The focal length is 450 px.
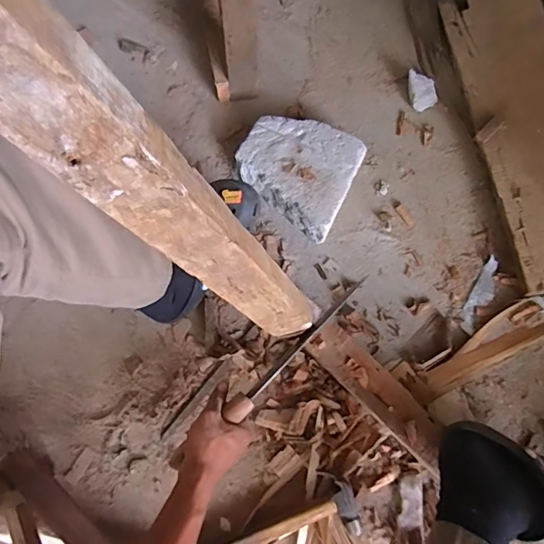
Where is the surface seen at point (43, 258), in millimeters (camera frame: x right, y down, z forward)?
(-208, -13, 414)

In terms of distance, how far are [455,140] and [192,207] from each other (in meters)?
0.682

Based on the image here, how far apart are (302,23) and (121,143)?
0.818m

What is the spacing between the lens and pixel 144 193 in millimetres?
316

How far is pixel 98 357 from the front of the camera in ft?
2.476

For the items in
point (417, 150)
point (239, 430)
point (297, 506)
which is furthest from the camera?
point (417, 150)

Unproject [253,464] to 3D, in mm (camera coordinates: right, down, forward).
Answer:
(-28, 285, 691)

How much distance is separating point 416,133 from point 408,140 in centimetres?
2.4

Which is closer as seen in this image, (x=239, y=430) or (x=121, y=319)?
(x=239, y=430)

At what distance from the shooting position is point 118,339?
0.758 meters

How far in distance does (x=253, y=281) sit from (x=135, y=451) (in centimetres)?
39.1

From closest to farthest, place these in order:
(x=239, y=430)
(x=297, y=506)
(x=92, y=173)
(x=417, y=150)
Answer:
1. (x=92, y=173)
2. (x=239, y=430)
3. (x=297, y=506)
4. (x=417, y=150)

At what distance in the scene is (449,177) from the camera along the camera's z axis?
2.734 feet

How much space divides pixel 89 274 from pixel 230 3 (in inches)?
18.25

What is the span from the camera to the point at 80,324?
0.769 meters

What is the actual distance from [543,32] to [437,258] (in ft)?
1.678

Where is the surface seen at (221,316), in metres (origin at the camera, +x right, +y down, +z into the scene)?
(-0.082, 0.071, 0.751)

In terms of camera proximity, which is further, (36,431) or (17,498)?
(36,431)

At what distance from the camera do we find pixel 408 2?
36.54 inches

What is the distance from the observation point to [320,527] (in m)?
0.666

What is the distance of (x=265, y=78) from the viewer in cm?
88.8

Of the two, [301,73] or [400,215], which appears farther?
[301,73]

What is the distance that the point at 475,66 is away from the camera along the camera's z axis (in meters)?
0.868
